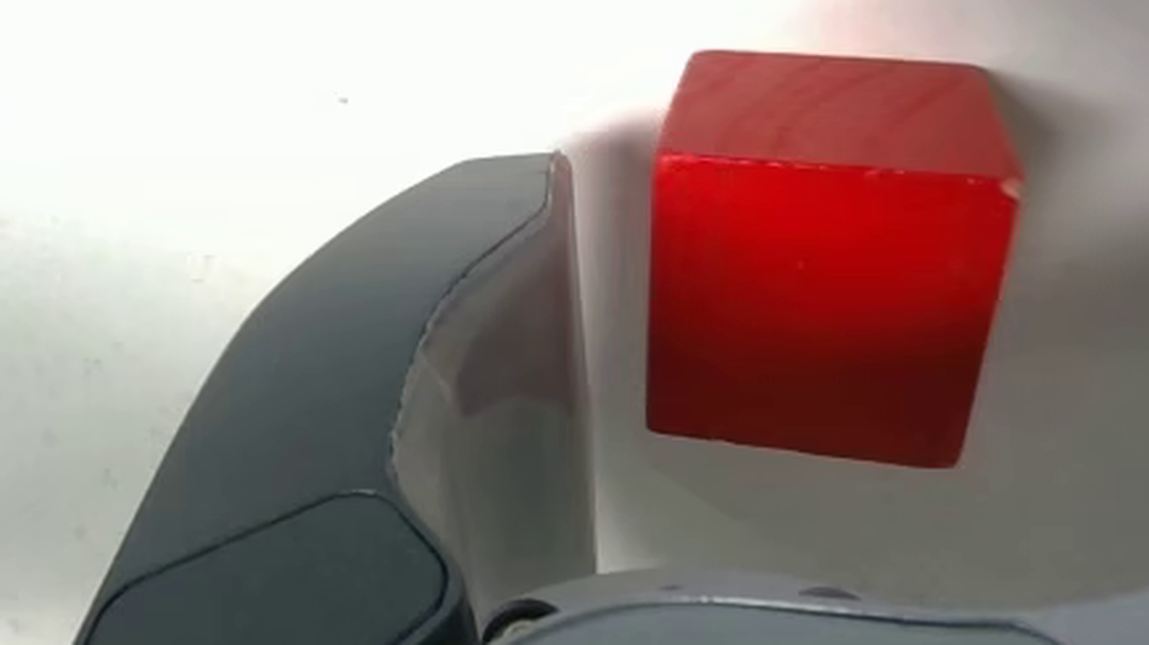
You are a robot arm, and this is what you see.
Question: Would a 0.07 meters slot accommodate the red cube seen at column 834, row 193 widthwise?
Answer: Yep.

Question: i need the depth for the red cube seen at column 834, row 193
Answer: 114 millimeters.

